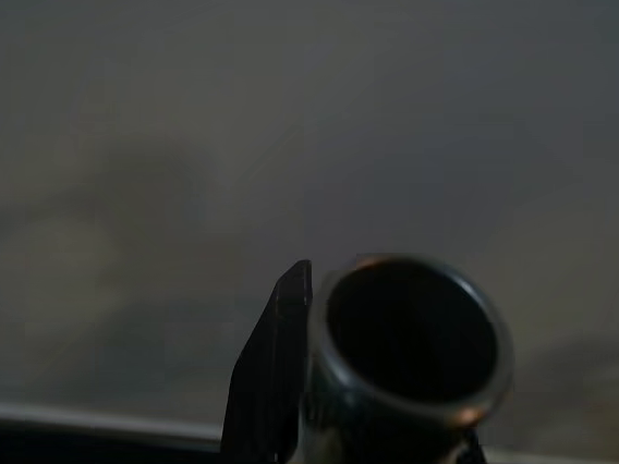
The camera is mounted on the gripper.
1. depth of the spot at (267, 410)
6.8 cm
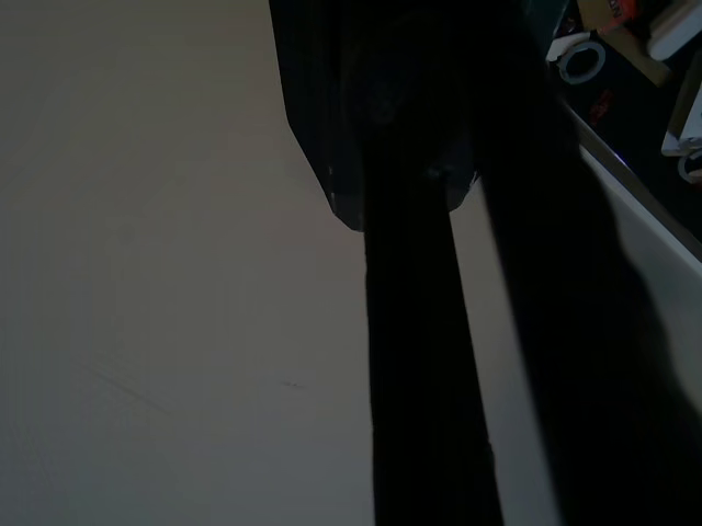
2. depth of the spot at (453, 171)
7.3 cm
